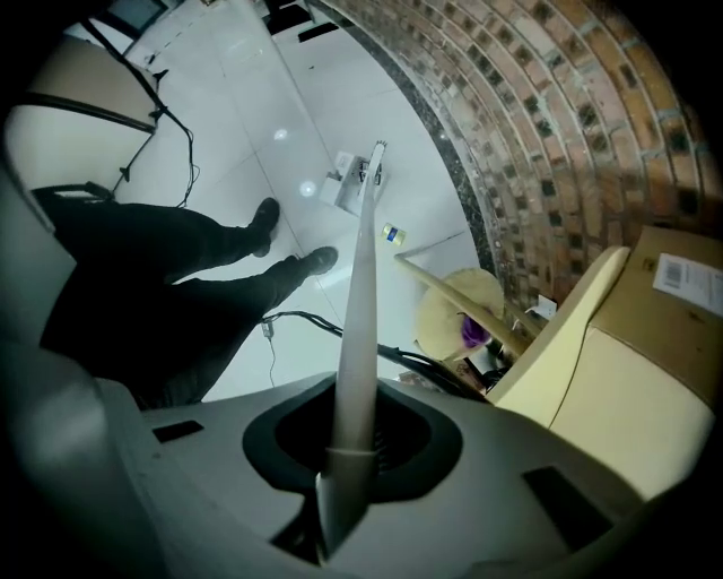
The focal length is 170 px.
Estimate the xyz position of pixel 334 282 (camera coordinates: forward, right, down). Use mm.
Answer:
(813, -98, -20)

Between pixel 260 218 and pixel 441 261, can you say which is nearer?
pixel 260 218

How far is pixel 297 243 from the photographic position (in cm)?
76.5

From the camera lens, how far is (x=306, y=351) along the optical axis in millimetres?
925

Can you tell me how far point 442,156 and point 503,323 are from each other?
0.765 meters

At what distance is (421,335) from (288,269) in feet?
1.772

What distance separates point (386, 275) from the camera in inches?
31.46

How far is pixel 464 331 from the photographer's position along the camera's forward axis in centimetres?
55.1

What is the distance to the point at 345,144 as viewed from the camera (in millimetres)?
634

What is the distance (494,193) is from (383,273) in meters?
0.572

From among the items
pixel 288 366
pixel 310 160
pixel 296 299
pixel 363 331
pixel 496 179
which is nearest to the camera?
pixel 363 331

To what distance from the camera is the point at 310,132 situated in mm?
616

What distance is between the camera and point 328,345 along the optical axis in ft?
2.986

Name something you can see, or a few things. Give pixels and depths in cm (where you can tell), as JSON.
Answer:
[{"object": "thin white broom handle", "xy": [358, 293], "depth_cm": 11.4}, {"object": "dustpan", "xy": [351, 180], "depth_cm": 67.7}, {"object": "scrap", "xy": [393, 234], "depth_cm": 74.3}, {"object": "cable", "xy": [330, 329]}]

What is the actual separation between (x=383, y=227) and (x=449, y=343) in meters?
0.553

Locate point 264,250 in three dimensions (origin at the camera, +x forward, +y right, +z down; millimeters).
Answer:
(734, -422, -167)

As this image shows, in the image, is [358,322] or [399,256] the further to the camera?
[399,256]

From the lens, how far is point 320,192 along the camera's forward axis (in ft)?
2.296
